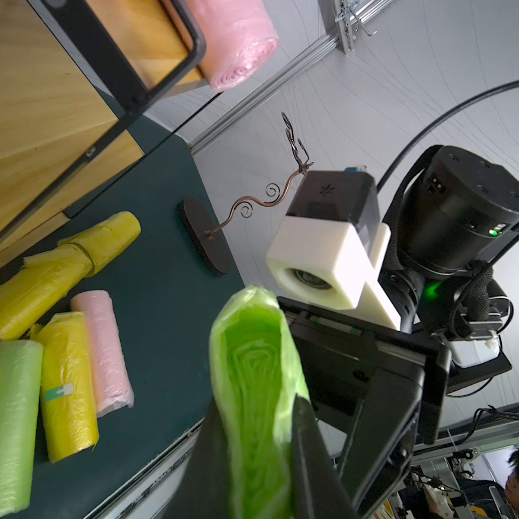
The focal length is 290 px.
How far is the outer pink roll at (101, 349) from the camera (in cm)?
35.3
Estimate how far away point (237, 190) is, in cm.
97.2
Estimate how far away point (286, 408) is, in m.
0.077
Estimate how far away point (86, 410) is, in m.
0.317
